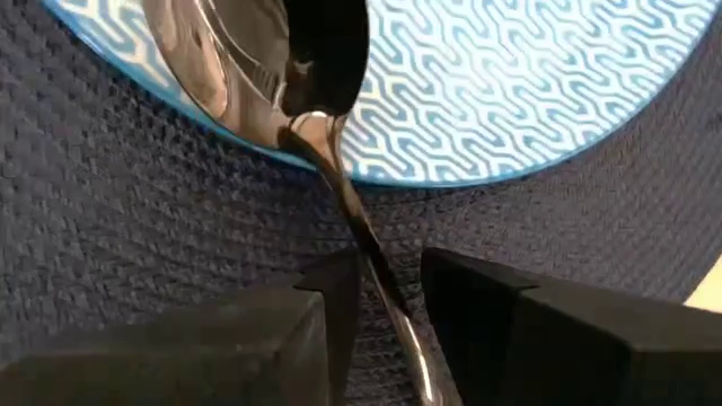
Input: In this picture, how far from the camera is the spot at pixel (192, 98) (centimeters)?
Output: 8.4
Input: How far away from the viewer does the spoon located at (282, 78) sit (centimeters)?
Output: 8.8
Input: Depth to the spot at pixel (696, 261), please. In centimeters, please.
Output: 15.0
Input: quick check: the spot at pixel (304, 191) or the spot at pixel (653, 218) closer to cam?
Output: spot at pixel (304, 191)
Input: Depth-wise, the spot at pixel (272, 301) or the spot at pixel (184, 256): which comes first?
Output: spot at pixel (272, 301)
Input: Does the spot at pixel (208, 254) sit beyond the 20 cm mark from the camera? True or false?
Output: false
